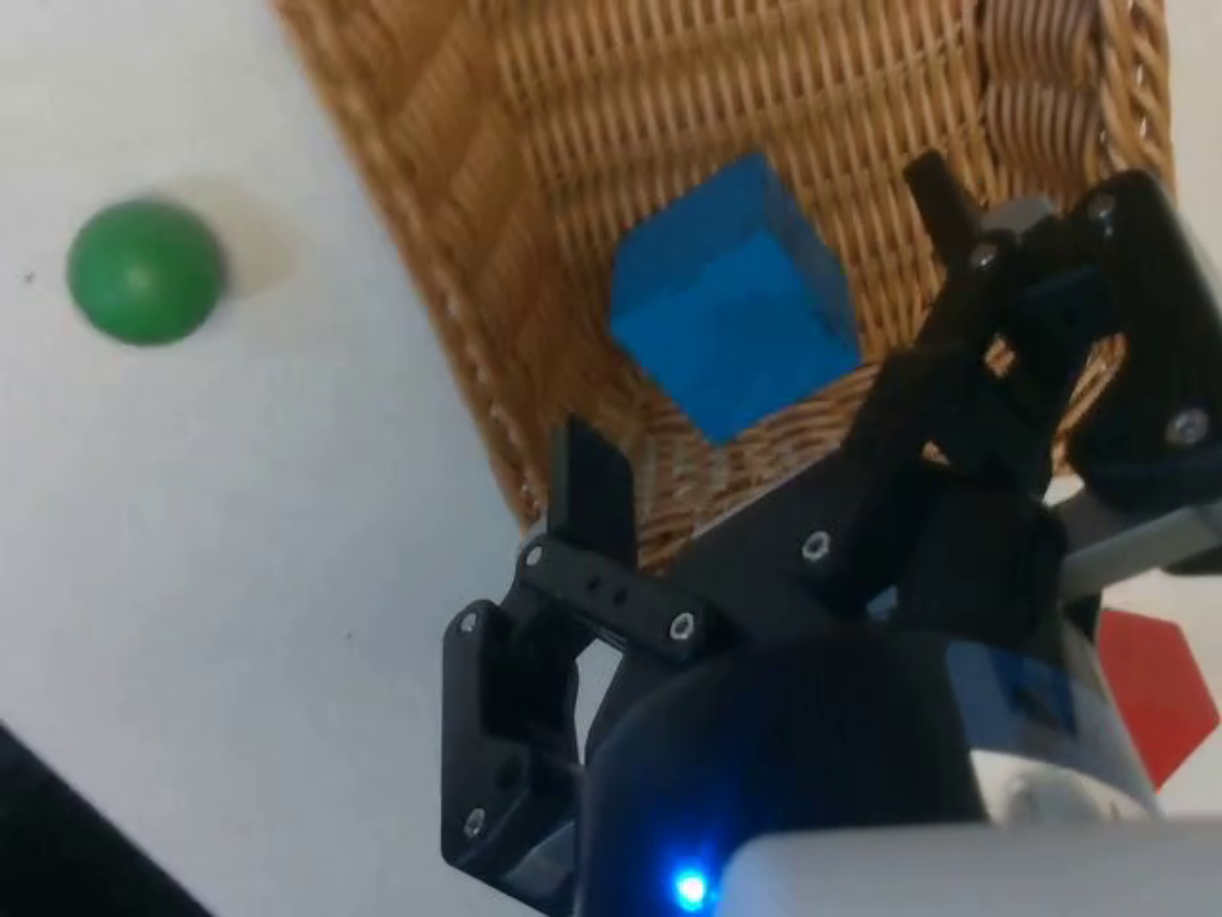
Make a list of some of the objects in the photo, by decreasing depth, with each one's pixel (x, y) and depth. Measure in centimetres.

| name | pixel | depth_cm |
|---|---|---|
| red block | [1159, 690] | 42.7 |
| green ball | [142, 272] | 33.8 |
| brown wicker basket | [508, 149] | 32.6 |
| blue cube | [728, 298] | 29.7 |

